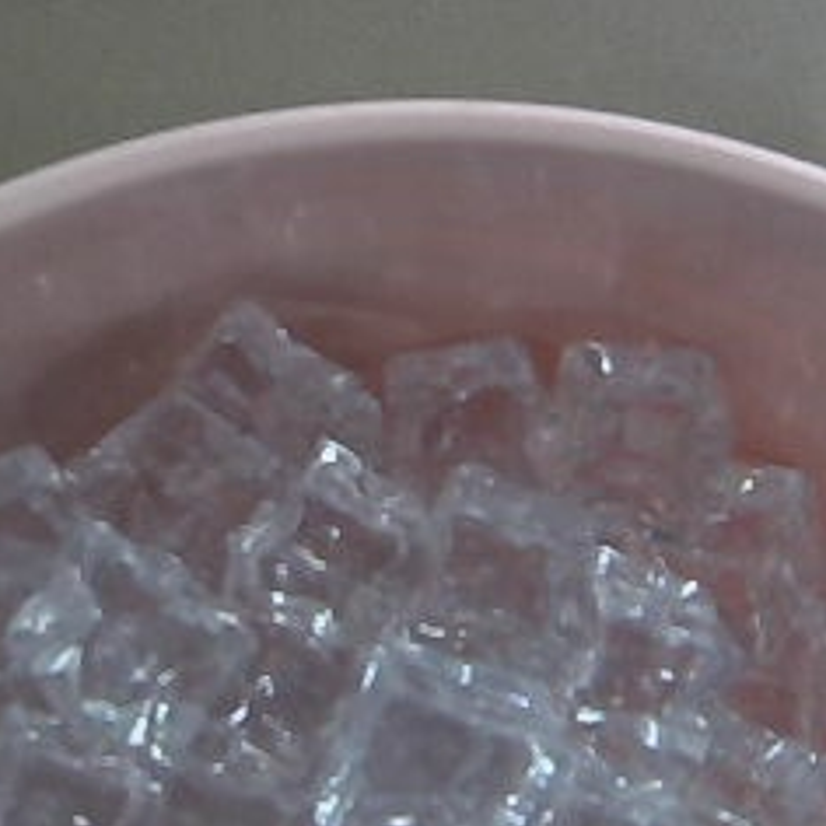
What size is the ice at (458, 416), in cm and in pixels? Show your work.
Real size ≈ 2.0 cm
Endpoints: (385, 424), (542, 407)
Size in the image = √((542 - 385)² + (424 - 407)²) = 158 px
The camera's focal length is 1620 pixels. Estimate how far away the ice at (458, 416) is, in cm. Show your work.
Distance from the camera = focal length · real size / size in the image = 1620 · 2.0 / 158 = 20.5 cm
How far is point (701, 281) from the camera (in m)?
0.17
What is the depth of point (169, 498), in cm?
19.8
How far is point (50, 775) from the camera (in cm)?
19.2
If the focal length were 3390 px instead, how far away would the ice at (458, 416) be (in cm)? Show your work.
Distance from the camera = focal length · real size / size in the image = 3390 · 2.0 / 158 = 42.9 cm
